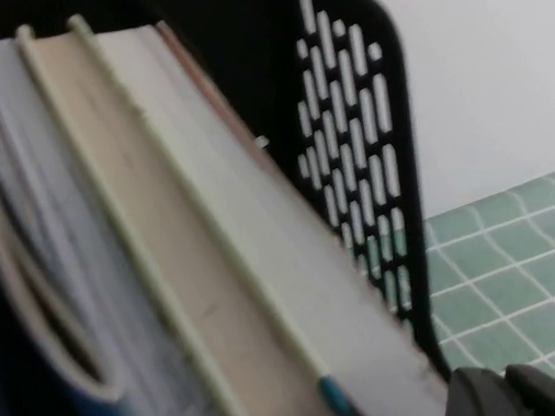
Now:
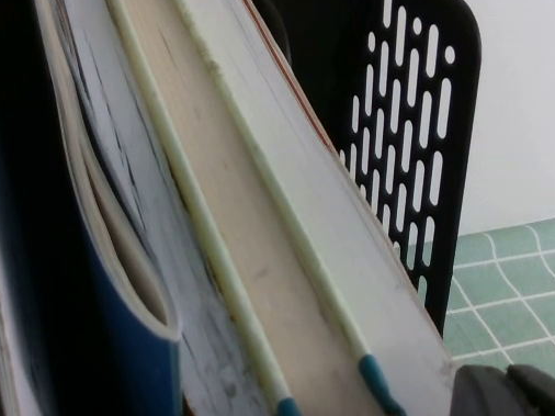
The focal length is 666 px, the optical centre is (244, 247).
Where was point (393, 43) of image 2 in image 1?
[321, 47]
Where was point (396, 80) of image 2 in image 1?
[334, 81]
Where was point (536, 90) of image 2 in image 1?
[485, 60]
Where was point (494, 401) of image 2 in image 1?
on the gripper
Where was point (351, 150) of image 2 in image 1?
[309, 154]
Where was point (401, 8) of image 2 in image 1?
[323, 12]
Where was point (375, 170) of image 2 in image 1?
[336, 169]
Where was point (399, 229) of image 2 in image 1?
[370, 223]
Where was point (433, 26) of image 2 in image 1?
[356, 26]
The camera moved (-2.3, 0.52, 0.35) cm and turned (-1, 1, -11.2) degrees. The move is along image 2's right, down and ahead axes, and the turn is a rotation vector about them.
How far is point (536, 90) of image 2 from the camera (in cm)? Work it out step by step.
Match in image 1: (485, 60)
Lens distortion: small
Without the rotation = (485, 60) rotated by (1, -1, 11.2) degrees = (506, 98)
Shift in x = 506 − 536 = -30 px
Pixels from centre = 506 − 244 = 262 px
Depth = (focal length × move right − pixels from centre × move ahead) ÷ shift = (666 × (-2.3) − 262 × 0.35) ÷ (-30) = (-1531.8 − 91.7) ÷ (-30) = -1623.5 ÷ (-30) = 54.1 cm
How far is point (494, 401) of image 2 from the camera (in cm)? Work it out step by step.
Match in image 1: it moves with the camera, so can't triangulate
Depth by eye ≈ 9.8 cm
